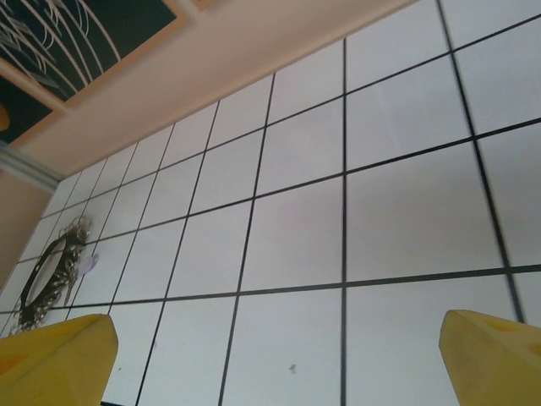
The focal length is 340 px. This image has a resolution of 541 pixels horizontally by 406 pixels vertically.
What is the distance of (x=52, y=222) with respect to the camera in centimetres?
66.5

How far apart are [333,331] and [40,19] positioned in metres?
0.561

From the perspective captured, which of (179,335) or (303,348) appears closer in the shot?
(303,348)

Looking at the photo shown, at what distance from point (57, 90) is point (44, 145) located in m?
0.198

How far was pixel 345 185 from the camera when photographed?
28.6 cm

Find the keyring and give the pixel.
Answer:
[51, 272]

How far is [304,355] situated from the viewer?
0.233m

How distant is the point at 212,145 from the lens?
44.8 centimetres

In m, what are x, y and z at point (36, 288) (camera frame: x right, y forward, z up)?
(-0.390, 0.551, -0.136)

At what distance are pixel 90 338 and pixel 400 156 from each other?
0.821 ft

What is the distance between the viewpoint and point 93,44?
490 mm

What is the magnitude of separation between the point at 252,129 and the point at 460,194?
254 millimetres

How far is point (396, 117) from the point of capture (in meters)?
0.290

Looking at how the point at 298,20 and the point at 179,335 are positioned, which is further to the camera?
the point at 298,20

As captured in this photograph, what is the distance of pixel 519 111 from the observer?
0.230 meters

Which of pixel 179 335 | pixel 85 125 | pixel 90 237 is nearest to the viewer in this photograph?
pixel 179 335

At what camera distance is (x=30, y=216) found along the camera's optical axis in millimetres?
772

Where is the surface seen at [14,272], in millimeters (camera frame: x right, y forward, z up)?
(-501, 649, -130)
